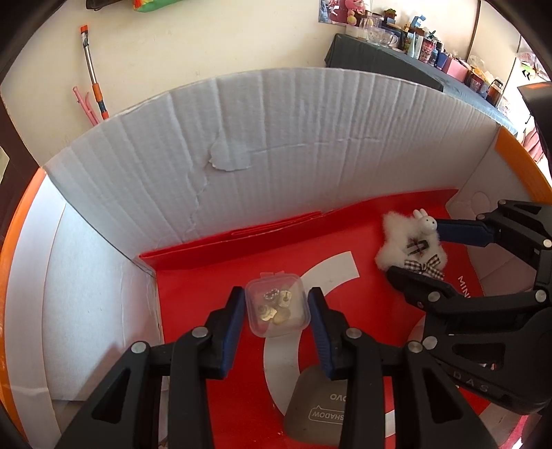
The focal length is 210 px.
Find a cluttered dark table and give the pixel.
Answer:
(431,73)

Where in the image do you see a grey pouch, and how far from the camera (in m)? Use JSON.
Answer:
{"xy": [317, 408], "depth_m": 0.079}

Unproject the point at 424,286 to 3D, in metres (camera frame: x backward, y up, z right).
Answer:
(-0.098, -0.027, 0.085)

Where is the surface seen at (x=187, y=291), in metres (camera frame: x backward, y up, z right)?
(-0.125, -0.033, -0.057)

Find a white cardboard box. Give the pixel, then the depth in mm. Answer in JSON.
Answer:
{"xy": [242, 145], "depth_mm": 77}

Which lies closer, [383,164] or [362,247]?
[383,164]

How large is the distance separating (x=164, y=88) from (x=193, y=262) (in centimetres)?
103.1

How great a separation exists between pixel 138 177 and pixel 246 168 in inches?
1.82

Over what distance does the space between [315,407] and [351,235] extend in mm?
112

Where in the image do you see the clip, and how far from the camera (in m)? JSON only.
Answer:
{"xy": [411, 245], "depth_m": 0.126}

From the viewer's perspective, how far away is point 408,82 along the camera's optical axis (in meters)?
0.06

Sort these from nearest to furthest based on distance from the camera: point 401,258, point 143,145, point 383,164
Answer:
point 143,145, point 383,164, point 401,258

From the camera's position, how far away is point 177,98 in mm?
53

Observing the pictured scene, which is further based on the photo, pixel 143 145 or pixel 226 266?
pixel 226 266

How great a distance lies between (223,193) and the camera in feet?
0.31

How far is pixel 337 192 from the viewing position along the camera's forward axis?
11.4 centimetres

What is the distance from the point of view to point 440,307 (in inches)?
2.97

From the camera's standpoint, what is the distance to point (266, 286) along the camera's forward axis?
11.7cm

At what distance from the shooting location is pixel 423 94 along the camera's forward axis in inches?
2.56

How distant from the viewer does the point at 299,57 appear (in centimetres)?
75.2

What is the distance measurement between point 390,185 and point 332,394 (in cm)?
12.6
